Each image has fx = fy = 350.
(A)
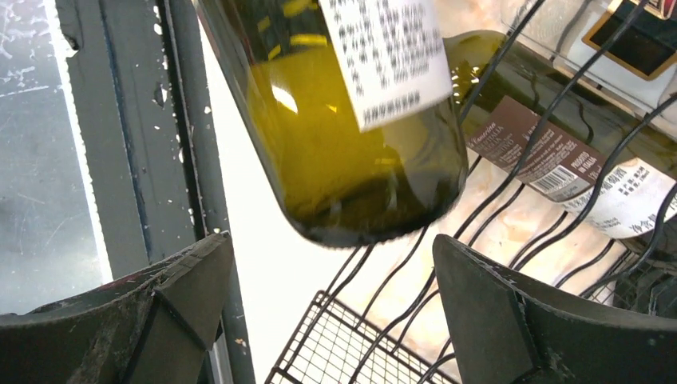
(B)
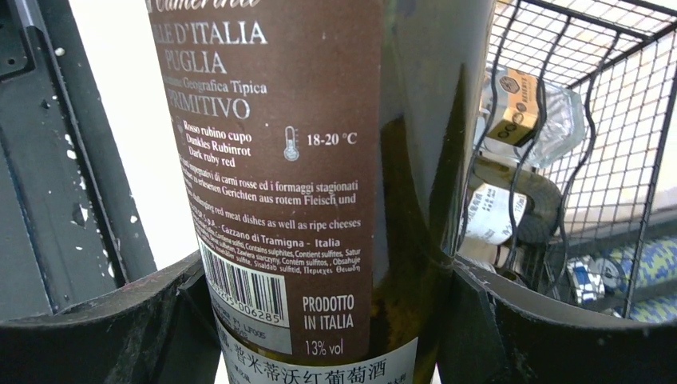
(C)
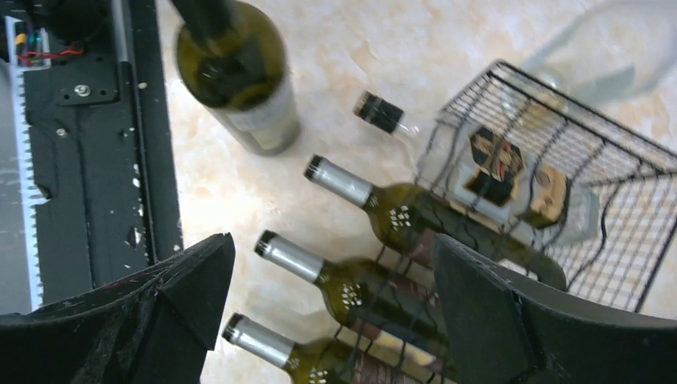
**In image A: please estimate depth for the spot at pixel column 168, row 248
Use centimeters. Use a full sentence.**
The depth of the spot at pixel column 168, row 248 is 37.6cm.

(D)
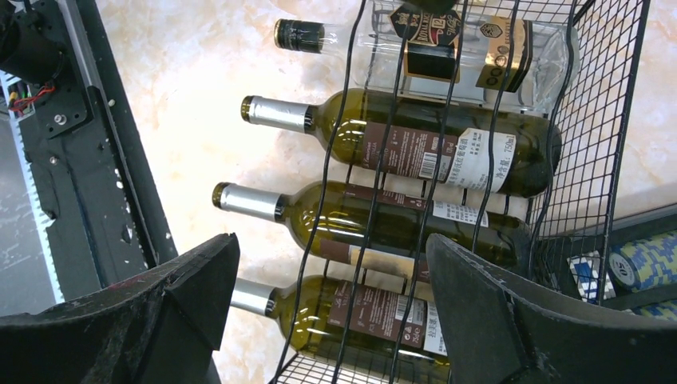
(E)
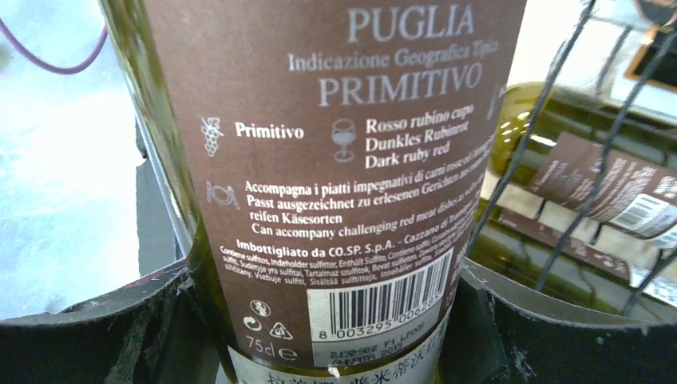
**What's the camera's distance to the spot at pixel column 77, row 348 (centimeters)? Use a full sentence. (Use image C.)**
The distance from the camera to the spot at pixel column 77, row 348 is 6.0cm.

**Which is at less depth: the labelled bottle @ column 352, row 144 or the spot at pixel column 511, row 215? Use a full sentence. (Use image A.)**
Of the spot at pixel column 511, row 215 and the labelled bottle @ column 352, row 144, the one nearer the lens is the labelled bottle @ column 352, row 144.

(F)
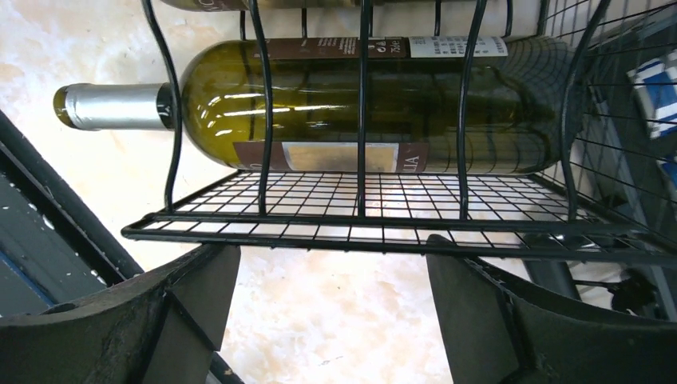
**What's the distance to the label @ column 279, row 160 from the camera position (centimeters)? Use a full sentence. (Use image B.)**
Along the camera's viewing axis, the label @ column 279, row 160 is 5.6cm out.

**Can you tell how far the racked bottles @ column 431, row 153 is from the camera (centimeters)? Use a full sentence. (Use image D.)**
From the lens, the racked bottles @ column 431, row 153 are about 29.6cm away.

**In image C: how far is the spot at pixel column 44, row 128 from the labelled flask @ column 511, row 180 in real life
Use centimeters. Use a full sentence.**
The segment joining the labelled flask @ column 511, row 180 and the spot at pixel column 44, row 128 has a length of 51.7cm.

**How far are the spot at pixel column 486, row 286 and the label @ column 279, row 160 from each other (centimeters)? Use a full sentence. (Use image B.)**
In the real scene, the spot at pixel column 486, row 286 and the label @ column 279, row 160 are separated by 6.4cm, point to point.

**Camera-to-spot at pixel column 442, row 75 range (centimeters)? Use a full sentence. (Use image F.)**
Relative to the camera, the spot at pixel column 442, row 75 sits at a depth of 16.4cm.

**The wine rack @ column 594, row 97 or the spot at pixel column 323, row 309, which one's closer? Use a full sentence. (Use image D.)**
For the spot at pixel column 323, row 309 versus the wine rack @ column 594, row 97, closer to the camera is the spot at pixel column 323, row 309.

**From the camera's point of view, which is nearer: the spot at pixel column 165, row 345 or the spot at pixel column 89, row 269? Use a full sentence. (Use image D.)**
Of the two, the spot at pixel column 165, row 345 and the spot at pixel column 89, row 269, the one nearest the camera is the spot at pixel column 165, row 345.

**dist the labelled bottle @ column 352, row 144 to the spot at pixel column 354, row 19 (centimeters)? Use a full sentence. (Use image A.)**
A string stretched from the labelled bottle @ column 352, row 144 to the spot at pixel column 354, row 19 would measure 3.2cm.

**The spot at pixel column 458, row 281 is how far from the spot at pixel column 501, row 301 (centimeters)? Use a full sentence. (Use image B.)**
The vector from the spot at pixel column 501, row 301 to the spot at pixel column 458, row 281 has a length of 2.0cm.

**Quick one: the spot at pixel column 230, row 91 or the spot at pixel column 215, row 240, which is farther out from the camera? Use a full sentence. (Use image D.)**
As for the spot at pixel column 215, row 240 and the spot at pixel column 230, row 91, the farther away is the spot at pixel column 230, row 91.

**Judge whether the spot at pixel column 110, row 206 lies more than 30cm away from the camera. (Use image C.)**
Yep

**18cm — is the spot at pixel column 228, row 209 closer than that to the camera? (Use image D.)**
Nope

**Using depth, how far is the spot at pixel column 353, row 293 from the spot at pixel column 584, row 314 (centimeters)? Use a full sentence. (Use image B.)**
The straight-line distance between the spot at pixel column 353, row 293 and the spot at pixel column 584, row 314 is 4.7cm.

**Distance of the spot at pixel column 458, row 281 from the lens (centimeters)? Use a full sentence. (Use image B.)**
From the lens, the spot at pixel column 458, row 281 is about 9.6cm away.

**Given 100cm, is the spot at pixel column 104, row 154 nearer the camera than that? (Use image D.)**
Yep

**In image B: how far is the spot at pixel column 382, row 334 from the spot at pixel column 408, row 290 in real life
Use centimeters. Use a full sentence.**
The 3D distance between the spot at pixel column 408, row 290 and the spot at pixel column 382, row 334 comes to 1.2cm.

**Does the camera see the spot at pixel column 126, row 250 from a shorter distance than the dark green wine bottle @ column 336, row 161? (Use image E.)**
Nope

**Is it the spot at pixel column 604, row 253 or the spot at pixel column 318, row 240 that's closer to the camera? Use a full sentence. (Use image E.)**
Of the spot at pixel column 604, row 253 and the spot at pixel column 318, row 240, nearest the camera position is the spot at pixel column 318, row 240.

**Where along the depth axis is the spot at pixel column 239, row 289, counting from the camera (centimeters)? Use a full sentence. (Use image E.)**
The z-distance from the camera to the spot at pixel column 239, row 289 is 6.4cm.

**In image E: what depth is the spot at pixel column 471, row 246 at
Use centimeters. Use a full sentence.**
Relative to the camera, the spot at pixel column 471, row 246 sits at a depth of 22.9cm.

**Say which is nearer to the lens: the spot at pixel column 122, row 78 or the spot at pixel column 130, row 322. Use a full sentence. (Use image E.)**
Of the spot at pixel column 122, row 78 and the spot at pixel column 130, row 322, the lower depth value goes to the spot at pixel column 130, row 322.

